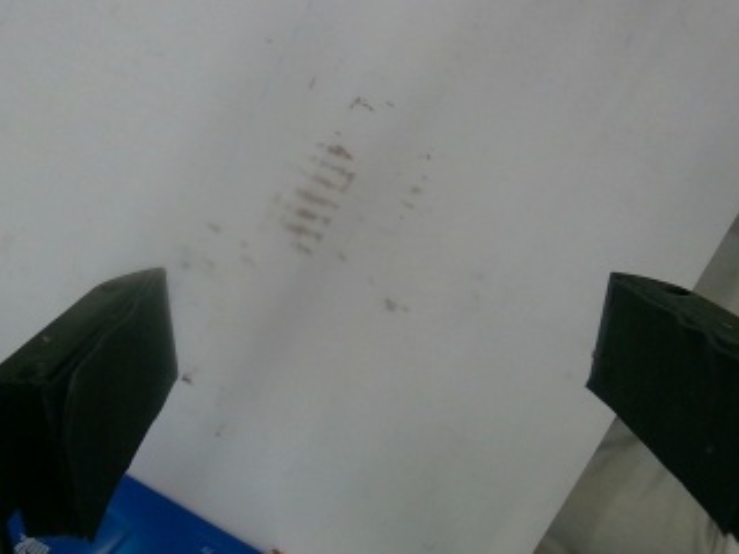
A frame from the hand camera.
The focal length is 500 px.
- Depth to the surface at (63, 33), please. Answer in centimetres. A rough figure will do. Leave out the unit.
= 32
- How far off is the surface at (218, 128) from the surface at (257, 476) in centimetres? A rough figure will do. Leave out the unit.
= 23
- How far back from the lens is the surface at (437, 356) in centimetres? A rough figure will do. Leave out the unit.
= 33
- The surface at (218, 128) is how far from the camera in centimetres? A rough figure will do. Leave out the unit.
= 32
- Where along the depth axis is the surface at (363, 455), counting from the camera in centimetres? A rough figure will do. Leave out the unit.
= 33
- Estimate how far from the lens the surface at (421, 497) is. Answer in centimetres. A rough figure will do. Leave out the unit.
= 33
